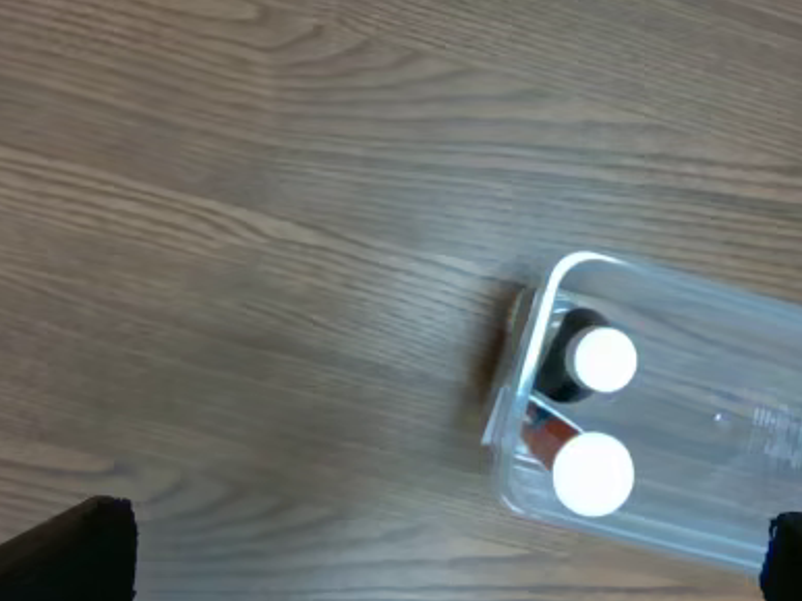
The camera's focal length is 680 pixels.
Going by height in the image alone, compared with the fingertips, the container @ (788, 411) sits higher.
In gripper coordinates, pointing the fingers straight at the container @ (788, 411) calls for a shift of 22 centimetres right and 19 centimetres down.
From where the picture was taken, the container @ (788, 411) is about 44 centimetres away.
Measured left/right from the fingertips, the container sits 22 centimetres right.
